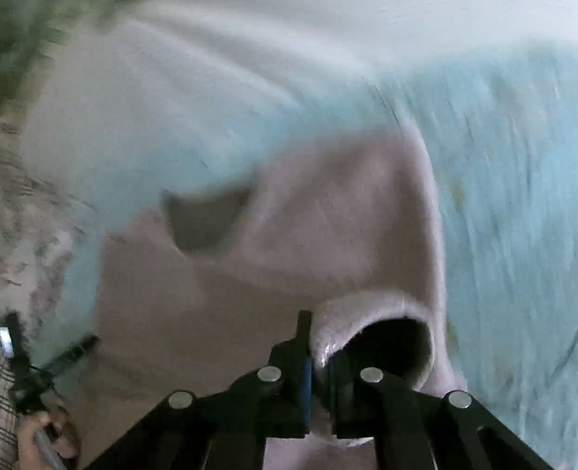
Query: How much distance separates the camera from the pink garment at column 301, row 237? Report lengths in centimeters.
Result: 24.9 cm
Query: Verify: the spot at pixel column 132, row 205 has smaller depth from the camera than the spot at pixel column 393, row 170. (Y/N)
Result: N
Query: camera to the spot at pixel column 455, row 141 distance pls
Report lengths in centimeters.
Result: 22.5 cm
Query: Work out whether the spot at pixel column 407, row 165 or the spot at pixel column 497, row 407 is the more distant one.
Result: The spot at pixel column 407, row 165
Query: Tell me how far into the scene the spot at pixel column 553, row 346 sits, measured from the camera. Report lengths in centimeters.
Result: 10.1 cm
